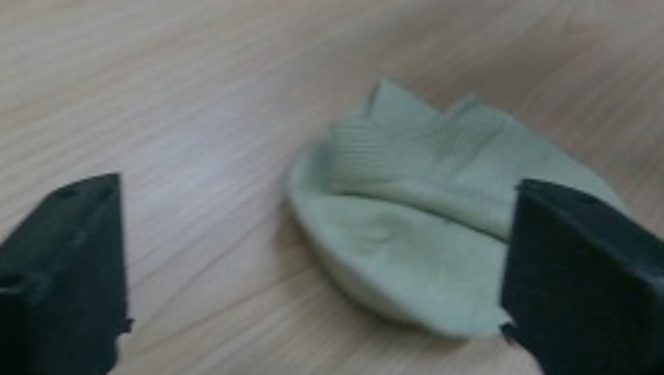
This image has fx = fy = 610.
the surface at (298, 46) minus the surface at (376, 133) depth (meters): 0.038
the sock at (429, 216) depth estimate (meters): 0.177
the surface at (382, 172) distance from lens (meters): 0.175
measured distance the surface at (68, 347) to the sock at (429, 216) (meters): 0.122
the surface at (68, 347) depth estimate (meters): 0.071
